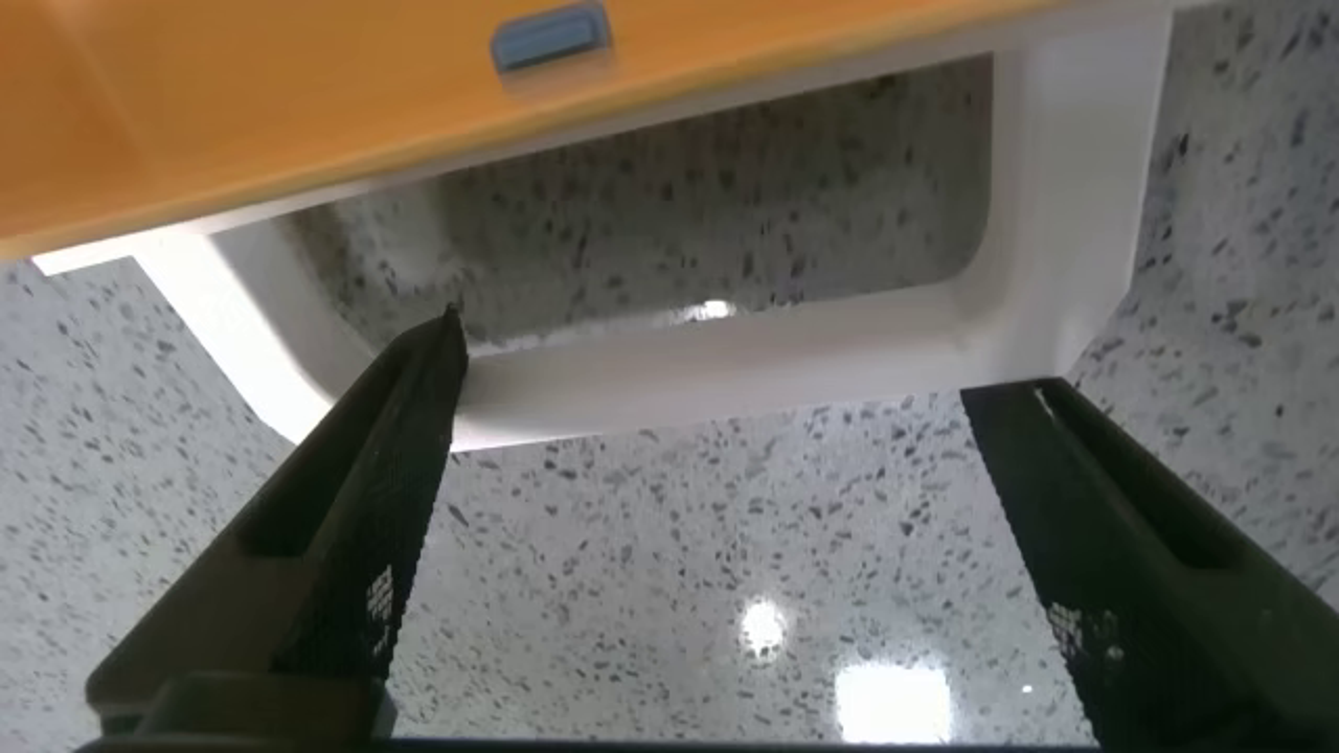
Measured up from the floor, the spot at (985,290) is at 2.4 cm.
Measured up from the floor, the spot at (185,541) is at 0.0 cm.
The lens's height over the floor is 12.5 cm.
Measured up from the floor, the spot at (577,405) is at 2.7 cm.
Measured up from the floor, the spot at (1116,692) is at 7.0 cm.
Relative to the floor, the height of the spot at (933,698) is 0.0 cm.
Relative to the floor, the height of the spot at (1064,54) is 2.7 cm.
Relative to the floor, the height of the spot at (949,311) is 2.4 cm.
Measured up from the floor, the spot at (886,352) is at 2.9 cm.
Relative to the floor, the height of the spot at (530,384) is 2.5 cm.
